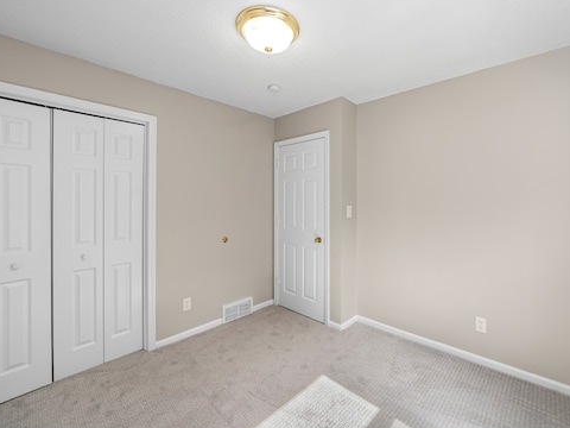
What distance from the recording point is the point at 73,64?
2.23 metres

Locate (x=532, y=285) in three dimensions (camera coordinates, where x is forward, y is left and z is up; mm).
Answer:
(1945, -1840, -528)

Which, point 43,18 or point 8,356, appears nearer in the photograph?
point 43,18

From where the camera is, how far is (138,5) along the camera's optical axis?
1581mm

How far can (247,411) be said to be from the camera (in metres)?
1.93

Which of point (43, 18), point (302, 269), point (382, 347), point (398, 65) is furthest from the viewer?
point (302, 269)

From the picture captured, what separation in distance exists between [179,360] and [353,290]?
1768 mm

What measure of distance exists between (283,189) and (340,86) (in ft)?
4.67

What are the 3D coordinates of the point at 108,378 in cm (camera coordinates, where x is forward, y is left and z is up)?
(235, 131, -123)

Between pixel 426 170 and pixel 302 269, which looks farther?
pixel 302 269

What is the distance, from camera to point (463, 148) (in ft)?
7.31

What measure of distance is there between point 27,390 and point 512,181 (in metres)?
3.82

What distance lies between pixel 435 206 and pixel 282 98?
186 cm

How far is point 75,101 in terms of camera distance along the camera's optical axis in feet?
7.37

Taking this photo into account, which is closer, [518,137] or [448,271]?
[518,137]

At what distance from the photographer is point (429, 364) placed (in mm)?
2301

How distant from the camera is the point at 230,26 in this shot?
173cm

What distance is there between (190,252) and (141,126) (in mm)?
1264

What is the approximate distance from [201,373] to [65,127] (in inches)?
84.6

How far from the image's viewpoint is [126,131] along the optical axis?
256 cm

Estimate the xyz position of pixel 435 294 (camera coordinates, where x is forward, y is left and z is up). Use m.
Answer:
(2.50, -1.39, -0.73)

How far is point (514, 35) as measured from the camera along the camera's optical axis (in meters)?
1.62

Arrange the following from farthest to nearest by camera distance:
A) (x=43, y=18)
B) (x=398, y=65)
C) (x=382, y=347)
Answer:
(x=382, y=347), (x=398, y=65), (x=43, y=18)
